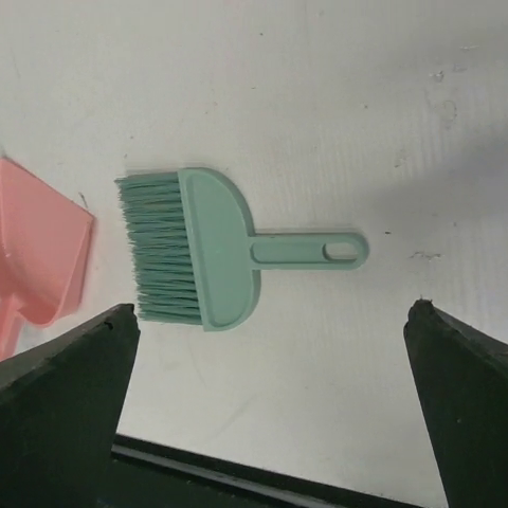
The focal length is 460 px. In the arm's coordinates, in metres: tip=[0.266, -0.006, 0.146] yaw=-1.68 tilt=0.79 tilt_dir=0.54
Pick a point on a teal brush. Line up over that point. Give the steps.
Teal brush: pixel (201, 254)
Going straight down, the gripper lands at: (392, 229)
Gap right in the picture ~ -0.143 m
Gap up in the picture ~ -0.036 m
Picture right, in the arm's axes = (cos(yaw), sin(yaw)) = (cos(-1.68), sin(-1.68)) = (-0.109, -0.994)
Picture up, in the arm's axes = (-sin(yaw), cos(yaw)) = (0.994, -0.109)
Move = gap right * picture right + gap up * picture up = -0.143 * (-0.109, -0.994) + (-0.036) * (0.994, -0.109) = (-0.020, 0.146) m
New position = tip + move = (0.266, -0.006) + (-0.020, 0.146) = (0.246, 0.140) m
Length of the move = sqrt((-0.020)**2 + 0.146**2) = 0.147 m
Lined up to begin with (within 0.02 m)? 0.147 >= 0.02, so no
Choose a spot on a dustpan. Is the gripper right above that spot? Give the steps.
Dustpan: pixel (33, 230)
Going straight down, the gripper lands at: (392, 229)
Gap right in the picture ~ -0.359 m
Gap up in the picture ~ -0.042 m
Picture right, in the arm's axes = (cos(yaw), sin(yaw)) = (cos(-1.68), sin(-1.68)) = (-0.109, -0.994)
Picture up, in the arm's axes = (-sin(yaw), cos(yaw)) = (0.994, -0.109)
Move = gap right * picture right + gap up * picture up = -0.359 * (-0.109, -0.994) + (-0.042) * (0.994, -0.109) = (-0.003, 0.361) m
New position = tip + move = (0.266, -0.006) + (-0.003, 0.361) = (0.263, 0.355) m
Length of the move = sqrt((-0.003)**2 + 0.361**2) = 0.361 m
Lined up (within 0.02 m)? 0.361 >= 0.02, so no
